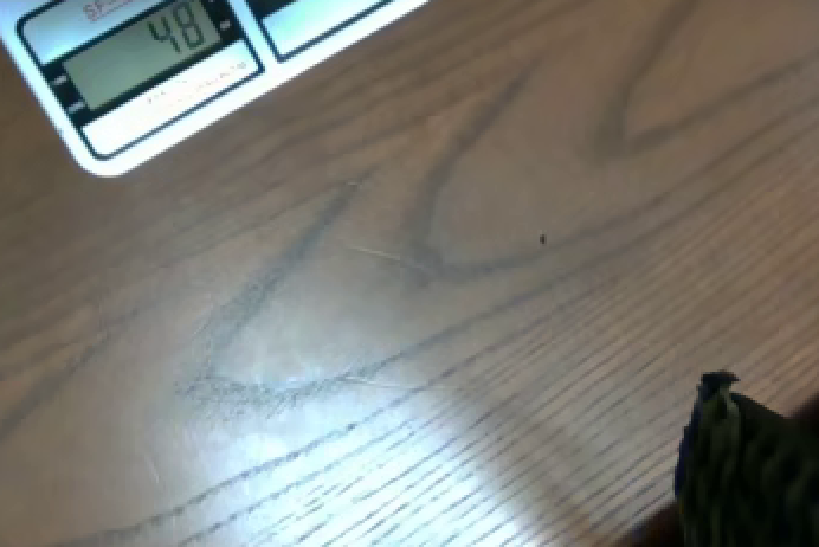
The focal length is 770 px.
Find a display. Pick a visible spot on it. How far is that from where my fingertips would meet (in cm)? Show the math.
Where the fingertips would meet: pixel (323, 436), depth ≈ 9.5 cm
Display: pixel (173, 34), depth ≈ 27.1 cm
Forward = object depth − fingertip depth = 27.1 − 9.5 = 17.6 cm
Right of the fingertips ≈ -5.4 cm
Down from the fingertips ≈ -7.9 cm
Total distance = √(forward² + right² + down²) = √(17.6² + (-5.4)² + (-7.9)²) = 20.0 cm
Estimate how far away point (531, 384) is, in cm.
31.9
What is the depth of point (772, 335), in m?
0.340
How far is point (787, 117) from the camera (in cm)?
34.0
